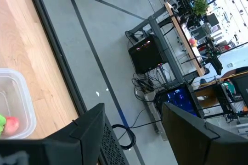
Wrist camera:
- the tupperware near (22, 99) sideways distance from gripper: 180mm left
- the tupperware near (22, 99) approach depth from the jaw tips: 136mm
